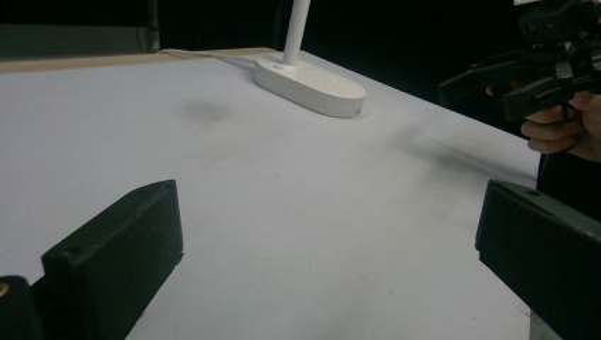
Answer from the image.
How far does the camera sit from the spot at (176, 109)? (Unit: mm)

Roughly 336 mm from the viewpoint.

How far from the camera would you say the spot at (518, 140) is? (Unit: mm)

Close to 500 mm.

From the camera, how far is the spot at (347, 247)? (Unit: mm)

Roughly 223 mm.

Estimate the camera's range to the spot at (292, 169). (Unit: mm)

Approximately 289 mm.

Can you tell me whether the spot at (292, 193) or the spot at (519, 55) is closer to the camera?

It looks like the spot at (292, 193) is nearer.

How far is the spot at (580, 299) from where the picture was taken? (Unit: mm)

62 mm.

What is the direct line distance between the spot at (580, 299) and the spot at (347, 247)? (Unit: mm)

About 164 mm, straight-line.

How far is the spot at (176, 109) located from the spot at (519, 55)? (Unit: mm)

Roughly 372 mm in a straight line.

